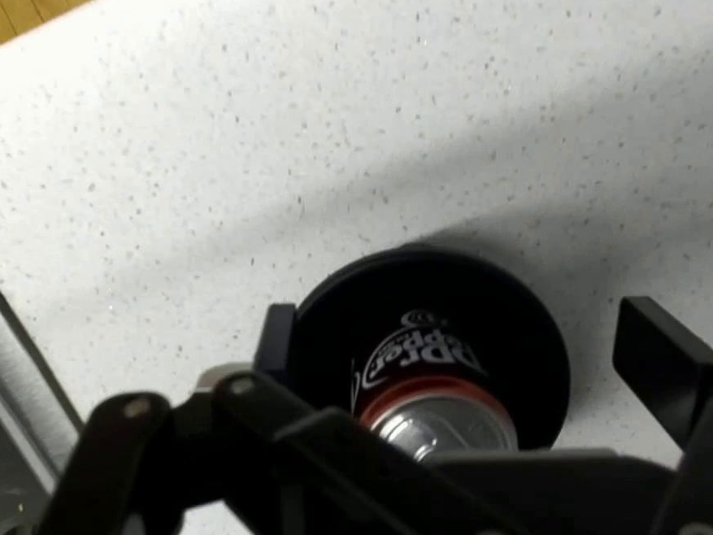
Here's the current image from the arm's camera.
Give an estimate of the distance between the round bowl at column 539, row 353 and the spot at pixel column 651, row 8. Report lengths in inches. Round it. 6
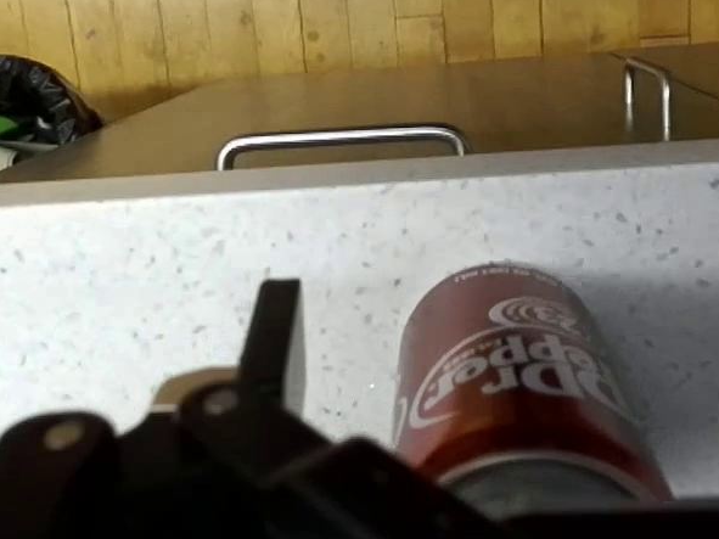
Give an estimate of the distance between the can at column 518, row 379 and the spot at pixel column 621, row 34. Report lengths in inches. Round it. 37
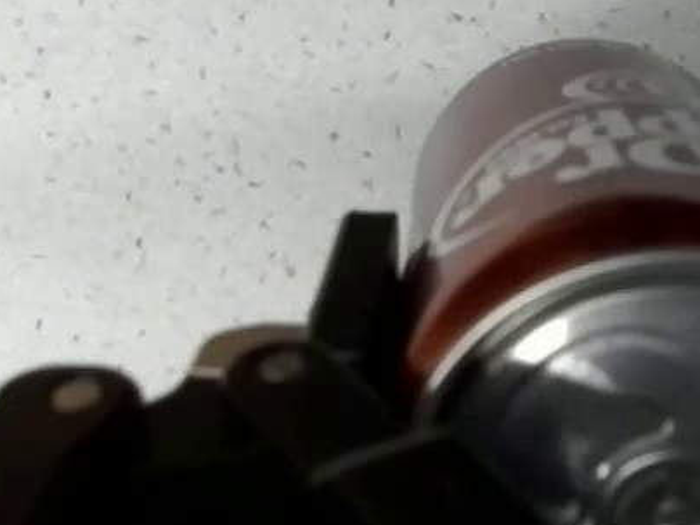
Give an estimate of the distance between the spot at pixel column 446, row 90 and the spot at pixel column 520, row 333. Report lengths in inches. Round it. 8
